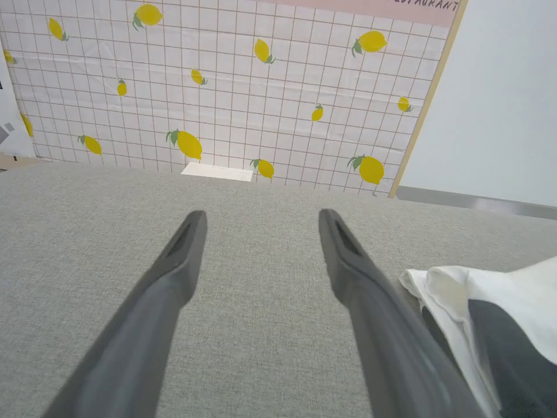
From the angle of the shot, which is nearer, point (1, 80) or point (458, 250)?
point (458, 250)

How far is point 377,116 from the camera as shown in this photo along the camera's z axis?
0.817 m

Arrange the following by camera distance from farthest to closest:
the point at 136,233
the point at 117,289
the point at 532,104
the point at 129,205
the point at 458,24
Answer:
1. the point at 532,104
2. the point at 458,24
3. the point at 129,205
4. the point at 136,233
5. the point at 117,289

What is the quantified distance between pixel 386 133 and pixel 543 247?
1.724 ft

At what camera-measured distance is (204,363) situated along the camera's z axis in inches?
7.44

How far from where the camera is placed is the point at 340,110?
81.0cm

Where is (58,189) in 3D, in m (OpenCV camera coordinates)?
(-0.280, -0.024, 0.337)

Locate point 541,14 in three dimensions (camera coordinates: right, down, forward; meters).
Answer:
(0.737, -0.544, 0.812)

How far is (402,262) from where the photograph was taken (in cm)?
30.5

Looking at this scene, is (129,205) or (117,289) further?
(129,205)

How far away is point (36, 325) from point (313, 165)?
0.797 m

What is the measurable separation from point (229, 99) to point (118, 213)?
1.927 feet

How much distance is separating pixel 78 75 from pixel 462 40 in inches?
44.21

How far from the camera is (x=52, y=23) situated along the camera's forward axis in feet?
2.259

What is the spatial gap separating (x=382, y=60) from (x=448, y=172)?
0.547m

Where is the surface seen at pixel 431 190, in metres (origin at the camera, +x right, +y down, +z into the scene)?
(0.567, -0.070, 1.125)

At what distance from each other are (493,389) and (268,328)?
0.162 m

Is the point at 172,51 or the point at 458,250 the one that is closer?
the point at 458,250

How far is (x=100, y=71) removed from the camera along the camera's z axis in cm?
76.0

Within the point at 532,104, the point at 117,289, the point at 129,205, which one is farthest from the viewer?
the point at 532,104

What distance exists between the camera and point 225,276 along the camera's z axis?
254 mm

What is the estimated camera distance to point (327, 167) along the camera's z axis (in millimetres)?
904

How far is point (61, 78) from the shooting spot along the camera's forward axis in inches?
30.17
